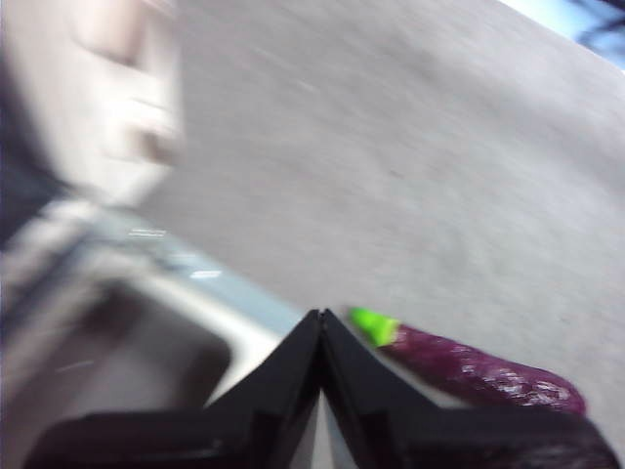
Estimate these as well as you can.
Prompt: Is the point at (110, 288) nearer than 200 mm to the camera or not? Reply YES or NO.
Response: NO

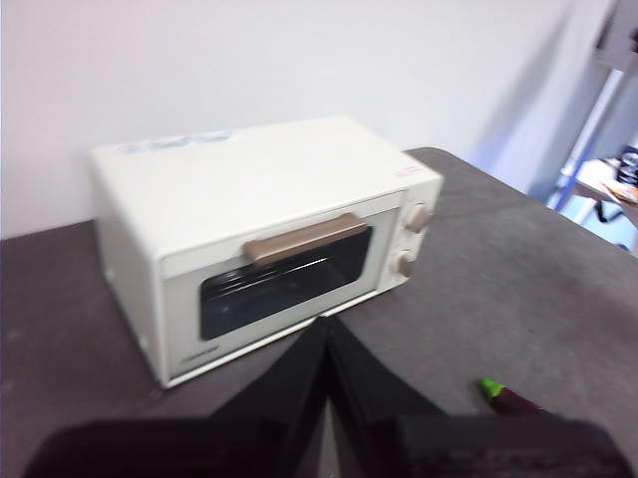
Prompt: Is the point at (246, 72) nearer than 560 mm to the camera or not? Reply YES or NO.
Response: NO

